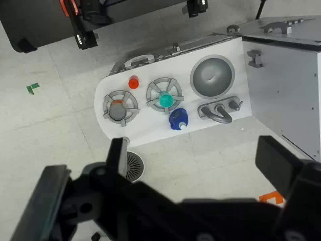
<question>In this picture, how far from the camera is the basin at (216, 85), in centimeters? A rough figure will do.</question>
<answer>94 cm.</answer>
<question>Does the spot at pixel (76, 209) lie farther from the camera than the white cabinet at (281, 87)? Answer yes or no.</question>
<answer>No.</answer>
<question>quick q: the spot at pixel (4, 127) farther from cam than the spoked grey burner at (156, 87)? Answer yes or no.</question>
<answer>Yes.</answer>
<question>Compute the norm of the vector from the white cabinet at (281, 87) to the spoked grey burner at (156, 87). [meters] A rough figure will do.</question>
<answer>0.40 m.</answer>
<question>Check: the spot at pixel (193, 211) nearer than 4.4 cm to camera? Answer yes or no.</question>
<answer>No.</answer>
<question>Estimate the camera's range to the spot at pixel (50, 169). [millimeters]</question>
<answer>110 mm.</answer>
